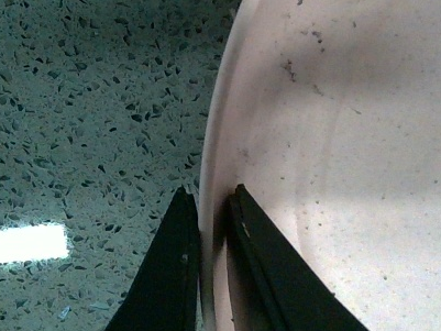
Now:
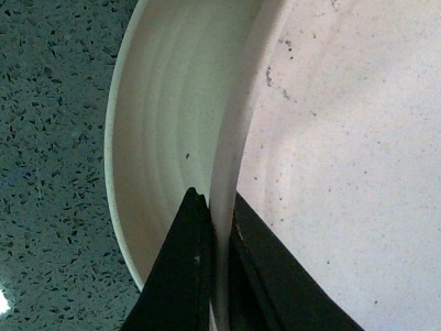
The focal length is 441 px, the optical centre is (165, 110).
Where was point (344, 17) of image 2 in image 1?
moved
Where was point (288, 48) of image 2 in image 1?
moved
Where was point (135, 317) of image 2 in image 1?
on the gripper
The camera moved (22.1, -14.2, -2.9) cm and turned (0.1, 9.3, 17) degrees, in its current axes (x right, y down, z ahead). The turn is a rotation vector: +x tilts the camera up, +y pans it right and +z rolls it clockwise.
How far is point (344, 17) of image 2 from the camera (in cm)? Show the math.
In image 1: it moved, so can't triangulate
Depth ~ 11.2 cm
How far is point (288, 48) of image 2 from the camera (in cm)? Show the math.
In image 1: it moved, so can't triangulate
Depth ~ 10.8 cm
